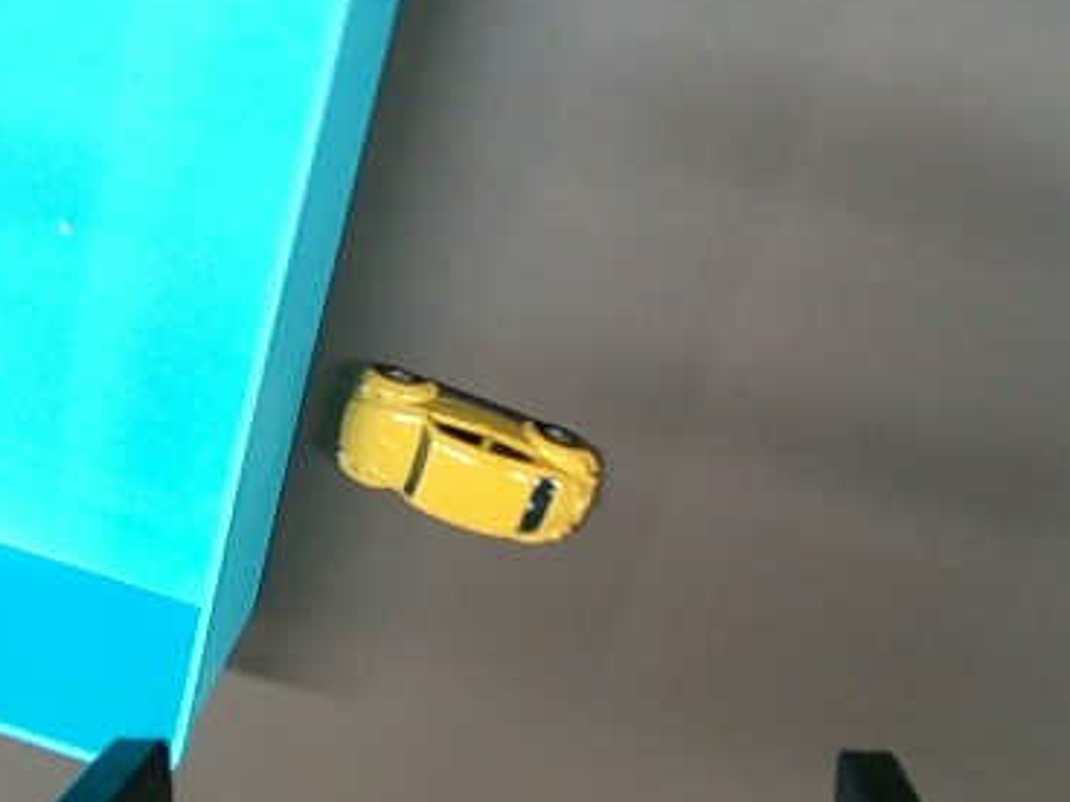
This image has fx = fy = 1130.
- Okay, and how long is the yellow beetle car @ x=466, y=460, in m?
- 0.105 metres
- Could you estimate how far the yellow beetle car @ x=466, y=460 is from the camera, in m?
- 0.440 metres
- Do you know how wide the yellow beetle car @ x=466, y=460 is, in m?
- 0.051 metres
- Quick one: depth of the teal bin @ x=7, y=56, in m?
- 0.440 metres
